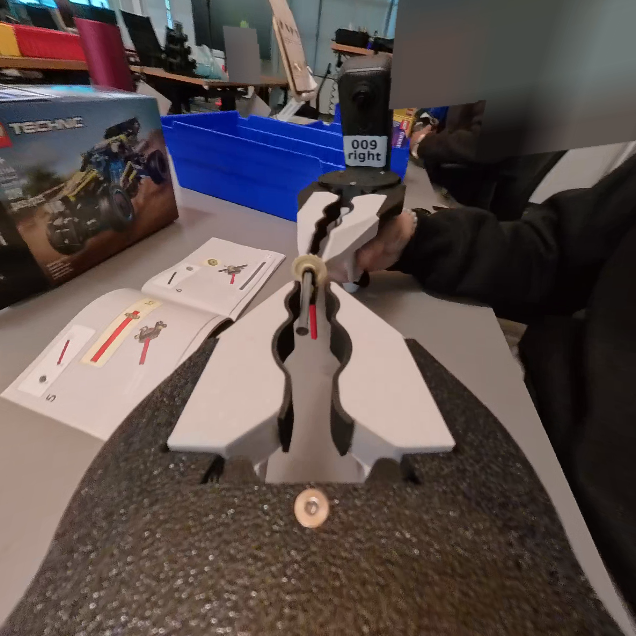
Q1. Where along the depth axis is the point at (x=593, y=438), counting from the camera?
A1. Roughly 22.2 centimeters from the viewpoint.

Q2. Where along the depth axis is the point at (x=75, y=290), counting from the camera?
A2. Roughly 26.8 centimeters from the viewpoint.

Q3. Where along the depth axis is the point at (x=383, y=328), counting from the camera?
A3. Roughly 10.2 centimeters from the viewpoint.

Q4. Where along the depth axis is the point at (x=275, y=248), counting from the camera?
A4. Roughly 38.3 centimeters from the viewpoint.

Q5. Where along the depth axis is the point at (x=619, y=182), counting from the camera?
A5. Roughly 29.1 centimeters from the viewpoint.

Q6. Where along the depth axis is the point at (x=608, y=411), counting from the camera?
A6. Roughly 22.3 centimeters from the viewpoint.

